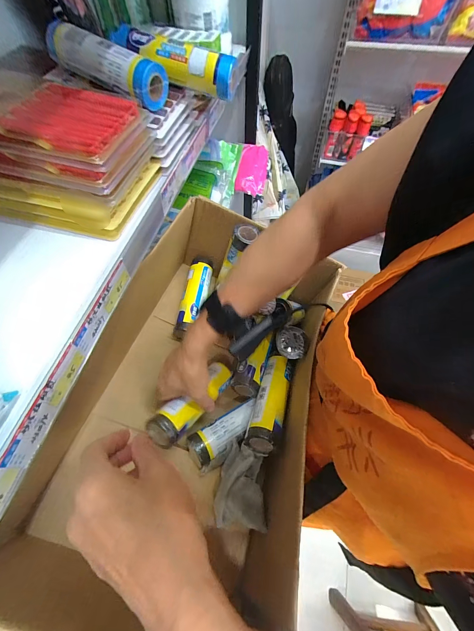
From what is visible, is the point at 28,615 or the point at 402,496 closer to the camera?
the point at 402,496

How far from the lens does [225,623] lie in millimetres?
134

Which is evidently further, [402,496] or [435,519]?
[402,496]

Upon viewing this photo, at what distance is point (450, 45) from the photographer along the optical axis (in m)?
0.717

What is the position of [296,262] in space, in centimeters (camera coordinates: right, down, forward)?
(6.3, -5.6, 28.6)

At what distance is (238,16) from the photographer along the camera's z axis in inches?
24.28

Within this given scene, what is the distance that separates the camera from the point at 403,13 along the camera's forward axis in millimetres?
680

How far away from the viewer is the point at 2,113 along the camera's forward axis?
0.887 feet

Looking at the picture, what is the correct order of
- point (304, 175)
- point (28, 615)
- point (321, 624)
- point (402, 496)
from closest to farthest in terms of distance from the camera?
point (402, 496) → point (28, 615) → point (321, 624) → point (304, 175)

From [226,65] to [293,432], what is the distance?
510 mm

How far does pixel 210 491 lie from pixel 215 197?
0.609m

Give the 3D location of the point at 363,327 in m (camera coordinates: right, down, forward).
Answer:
(0.084, 0.008, 0.181)

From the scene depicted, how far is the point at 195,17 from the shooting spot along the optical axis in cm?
45.0

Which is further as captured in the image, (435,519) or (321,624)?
(321,624)

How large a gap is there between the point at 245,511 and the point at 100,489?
11.28 inches

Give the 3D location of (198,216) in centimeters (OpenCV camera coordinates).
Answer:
(-7.0, -18.0, 49.4)

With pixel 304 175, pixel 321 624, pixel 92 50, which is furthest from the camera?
pixel 304 175

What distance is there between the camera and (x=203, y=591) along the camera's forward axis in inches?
5.55

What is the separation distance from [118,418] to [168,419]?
112 millimetres

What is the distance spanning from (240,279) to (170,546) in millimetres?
226

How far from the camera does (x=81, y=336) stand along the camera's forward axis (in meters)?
0.260

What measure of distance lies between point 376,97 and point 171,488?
4.572 feet

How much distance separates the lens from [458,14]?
2.189ft
